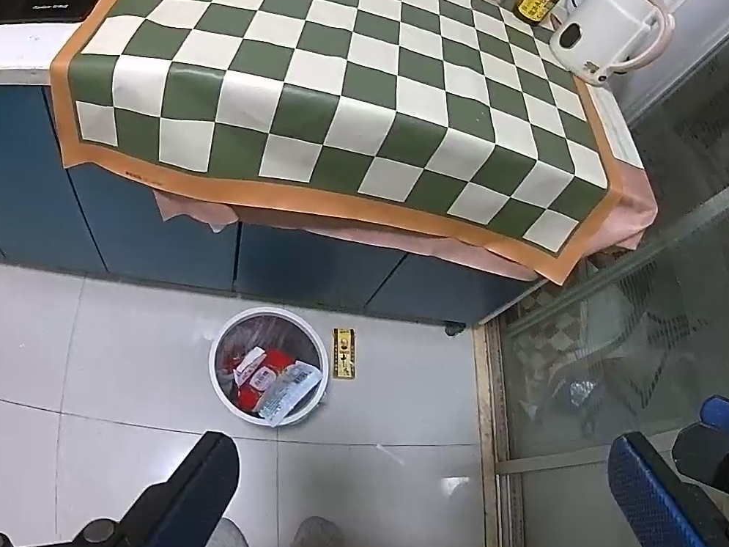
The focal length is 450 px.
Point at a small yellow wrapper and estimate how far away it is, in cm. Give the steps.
Pixel: (346, 353)
Opposite edges: (343, 328), (343, 379)
Size in pixels = 379 - 328 = 51 px
Actual size ≈ 14.3 cm
Depth = focal length × actual size / size in pixels = 450 × 14.3 / 51 = 126.2 cm
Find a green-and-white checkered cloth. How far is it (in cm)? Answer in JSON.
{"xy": [343, 77], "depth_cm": 52.7}
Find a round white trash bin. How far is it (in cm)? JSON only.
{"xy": [268, 367], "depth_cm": 95.3}
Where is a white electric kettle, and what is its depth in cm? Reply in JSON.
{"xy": [607, 26], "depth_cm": 68.8}
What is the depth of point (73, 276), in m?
0.953
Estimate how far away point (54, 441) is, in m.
0.792
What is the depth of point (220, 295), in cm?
113.1
